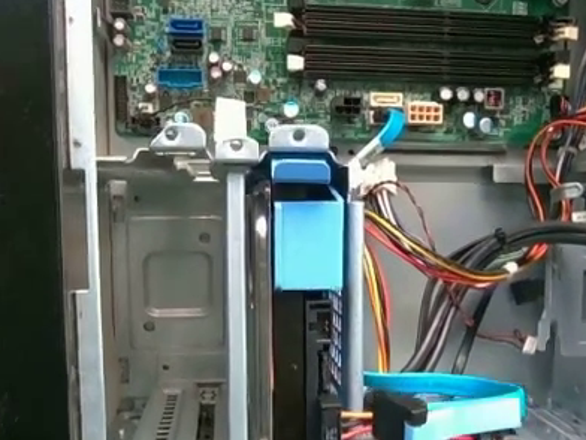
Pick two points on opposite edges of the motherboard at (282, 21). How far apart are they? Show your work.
Real span ≈ 23.6 cm
Edge pixels: (109, 21), (564, 21)
Span in the image = 564 − 109 = 455 px
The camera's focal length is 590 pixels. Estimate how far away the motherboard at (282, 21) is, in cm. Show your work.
Distance = focal length × real span ÷ span in the image = 590 × 23.6 ÷ 455 = 30.6 cm
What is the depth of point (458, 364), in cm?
34.2
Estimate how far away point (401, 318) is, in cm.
34.5
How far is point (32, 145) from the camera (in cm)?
14.7
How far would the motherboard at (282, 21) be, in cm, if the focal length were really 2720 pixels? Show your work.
Distance = focal length × real span ÷ span in the image = 2720 × 23.6 ÷ 455 = 141.1 cm
